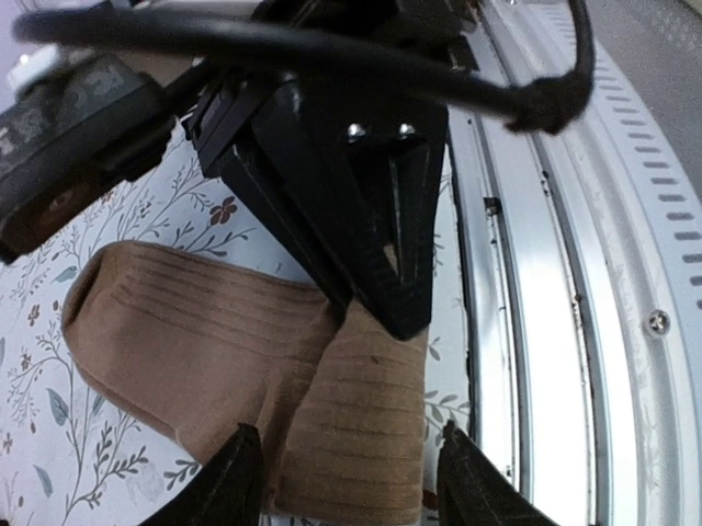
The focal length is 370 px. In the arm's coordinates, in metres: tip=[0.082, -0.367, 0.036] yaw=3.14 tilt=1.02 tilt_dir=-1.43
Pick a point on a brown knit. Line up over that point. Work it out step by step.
Brown knit: at (201, 345)
Where the gripper would land: (348, 447)
Gap right in the image ≈ -0.063 m
Gap up in the image ≈ 0.038 m
Image right, in the arm's axes = (cos(yaw), sin(yaw)) = (cos(3.14), sin(3.14)) = (-1.000, 0.002)
Image up, in the arm's axes = (-sin(yaw), cos(yaw)) = (-0.002, -1.000)
Move = gap right × image right + gap up × image up = -0.063 × (-1.000, 0.002) + 0.038 × (-0.002, -1.000) = (0.063, -0.038) m
Goal = tip + move = (0.082, -0.367) + (0.063, -0.038) = (0.145, -0.405) m
Length of the move = √(0.063² + (-0.038)²) = 0.074 m
Lined up to begin with (within 0.02 m)? 0.074 ≥ 0.02, so no
